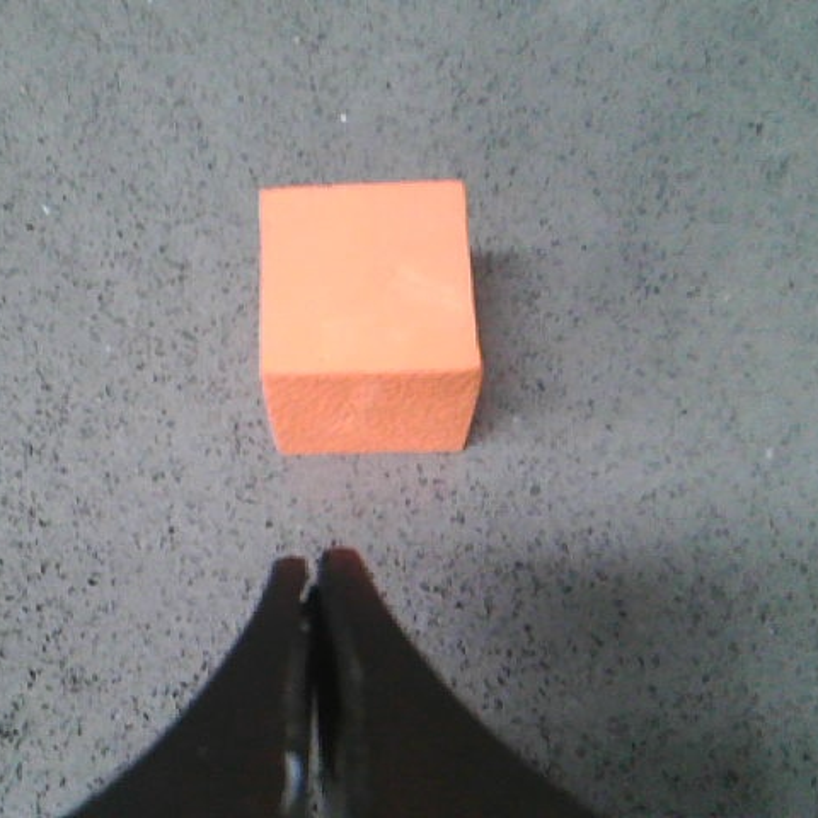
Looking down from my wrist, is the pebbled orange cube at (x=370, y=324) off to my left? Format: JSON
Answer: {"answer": false}
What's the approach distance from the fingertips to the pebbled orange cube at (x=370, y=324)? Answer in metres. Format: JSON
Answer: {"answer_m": 0.116}
